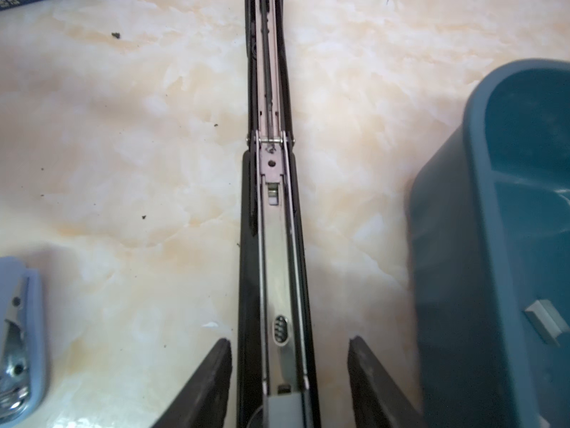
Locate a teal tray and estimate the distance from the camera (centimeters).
(449, 259), 10 centimeters

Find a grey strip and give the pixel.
(282, 409)

